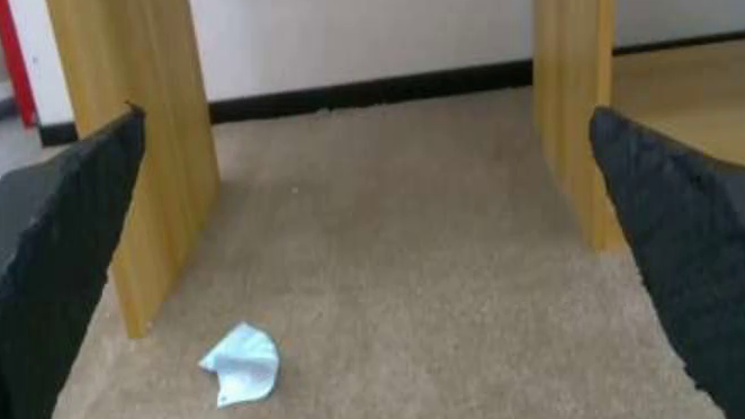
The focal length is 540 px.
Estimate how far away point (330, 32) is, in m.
1.312
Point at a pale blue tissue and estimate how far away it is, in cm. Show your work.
Pixel: (244, 366)
Opposite edges: (228, 332), (256, 400)
Apparent span = √((256 - 228)² + (400 - 332)²) = 74 px
Actual span ≈ 9.8 cm
Depth = focal length · actual span / apparent span = 540 · 9.8 / 74 = 71.5 cm
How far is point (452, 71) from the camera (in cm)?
129.0
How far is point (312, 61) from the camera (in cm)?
133.7
